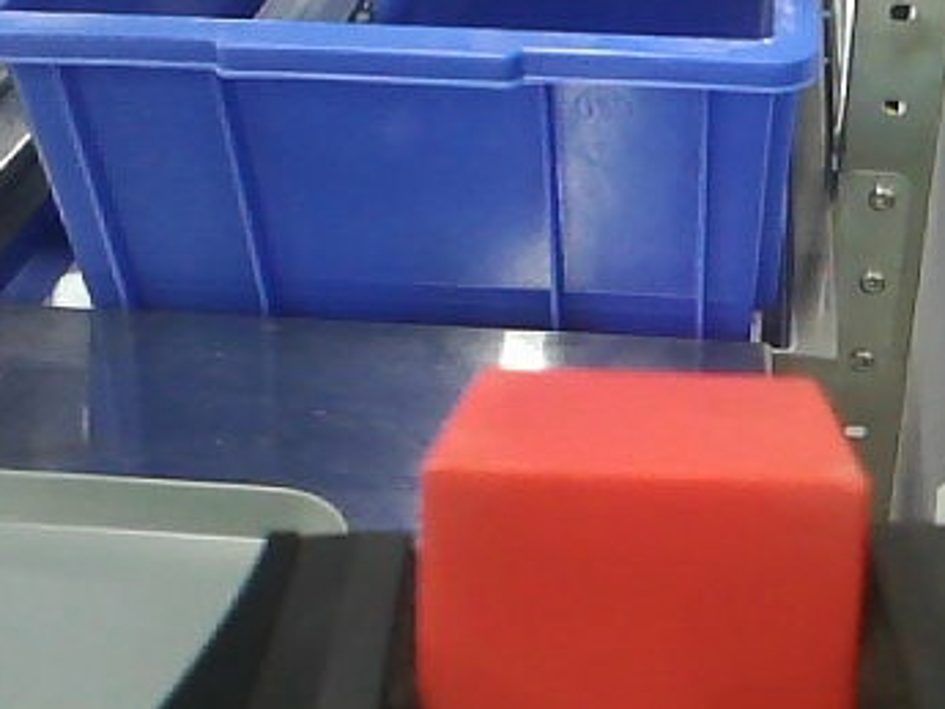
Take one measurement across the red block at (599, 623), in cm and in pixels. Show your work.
Physical size ≈ 3.2 cm
Opposite edges: (416, 614), (854, 636)
Size in the image = √((854 − 416)² + (636 − 614)²) = 439 px
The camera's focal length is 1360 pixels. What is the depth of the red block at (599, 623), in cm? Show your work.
Distance from the camera = focal length × physical size ÷ size in the image = 1360 × 3.2 ÷ 439 = 9.9 cm
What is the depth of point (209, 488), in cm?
45.5
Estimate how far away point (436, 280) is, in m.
0.591
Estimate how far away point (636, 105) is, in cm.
52.8
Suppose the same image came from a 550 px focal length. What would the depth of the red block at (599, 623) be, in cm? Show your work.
Distance from the camera = focal length × physical size ÷ size in the image = 550 × 3.2 ÷ 439 = 4.0 cm
